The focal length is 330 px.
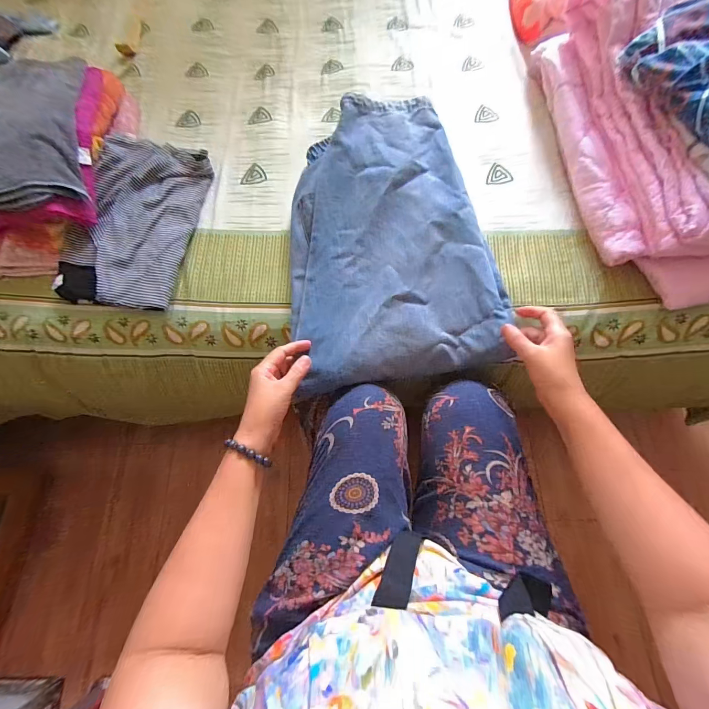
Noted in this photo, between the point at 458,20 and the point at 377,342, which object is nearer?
the point at 377,342

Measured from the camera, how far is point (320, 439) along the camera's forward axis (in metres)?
0.463

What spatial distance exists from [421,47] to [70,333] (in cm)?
87.6

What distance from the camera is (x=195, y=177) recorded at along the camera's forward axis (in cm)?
59.1

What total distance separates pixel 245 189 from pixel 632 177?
623mm

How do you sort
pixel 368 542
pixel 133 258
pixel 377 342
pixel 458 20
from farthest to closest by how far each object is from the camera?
1. pixel 458 20
2. pixel 133 258
3. pixel 377 342
4. pixel 368 542

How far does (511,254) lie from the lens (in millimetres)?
549

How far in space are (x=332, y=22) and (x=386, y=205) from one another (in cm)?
56.4

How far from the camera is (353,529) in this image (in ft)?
1.327

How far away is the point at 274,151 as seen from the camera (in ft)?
2.037

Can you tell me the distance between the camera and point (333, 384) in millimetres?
473

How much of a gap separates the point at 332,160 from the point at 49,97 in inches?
18.04

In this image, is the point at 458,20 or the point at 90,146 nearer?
the point at 90,146

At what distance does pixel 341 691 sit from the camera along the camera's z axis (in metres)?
0.220

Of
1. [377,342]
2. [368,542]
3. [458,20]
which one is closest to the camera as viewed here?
[368,542]

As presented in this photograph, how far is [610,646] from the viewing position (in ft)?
2.326

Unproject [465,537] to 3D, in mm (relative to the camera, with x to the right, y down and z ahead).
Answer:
(139, 228, 413)

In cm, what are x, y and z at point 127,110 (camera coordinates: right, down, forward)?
(-43.5, -46.8, 63.5)

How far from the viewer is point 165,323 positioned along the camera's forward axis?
52.9 centimetres

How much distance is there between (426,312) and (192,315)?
14.42 inches

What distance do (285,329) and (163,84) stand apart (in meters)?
0.603

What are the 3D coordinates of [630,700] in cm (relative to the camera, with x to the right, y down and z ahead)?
(18.4, 23.1, 22.1)
